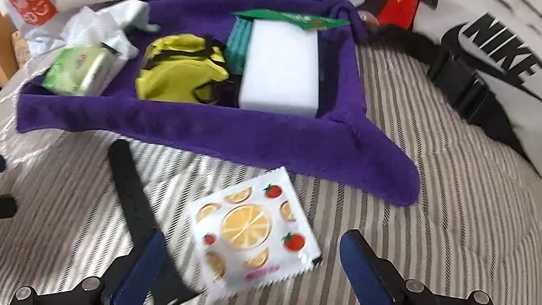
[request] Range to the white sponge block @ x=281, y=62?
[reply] About 16.8 cm
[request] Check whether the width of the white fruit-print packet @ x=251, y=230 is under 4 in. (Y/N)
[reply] Y
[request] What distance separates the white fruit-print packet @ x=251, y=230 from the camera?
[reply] About 14.4 cm
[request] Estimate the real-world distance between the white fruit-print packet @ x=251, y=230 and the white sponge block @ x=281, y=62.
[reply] About 11.1 cm
